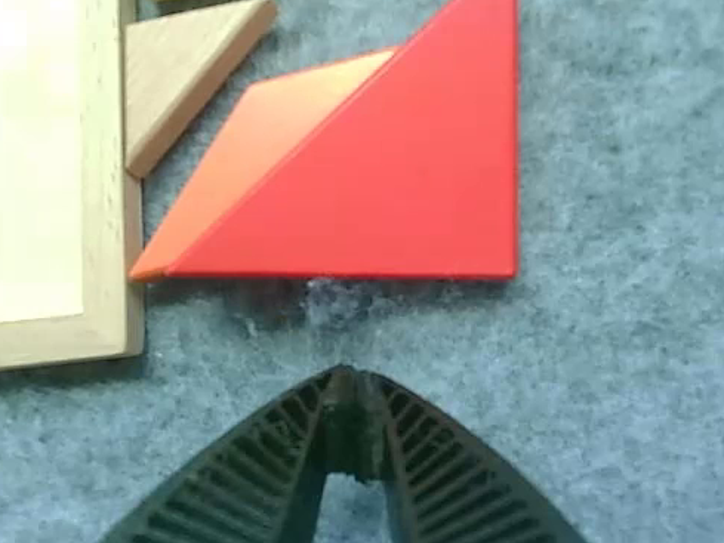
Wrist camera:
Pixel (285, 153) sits 13.4 cm from the camera.
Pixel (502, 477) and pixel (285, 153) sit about 7.5 cm from each other.
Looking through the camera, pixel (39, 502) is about 14.4 cm away.
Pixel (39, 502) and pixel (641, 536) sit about 12.0 cm from each other.
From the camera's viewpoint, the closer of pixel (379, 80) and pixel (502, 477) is pixel (502, 477).
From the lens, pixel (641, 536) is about 12.2 cm away.
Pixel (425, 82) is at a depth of 12.8 cm.
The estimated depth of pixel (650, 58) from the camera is 13.5 cm.
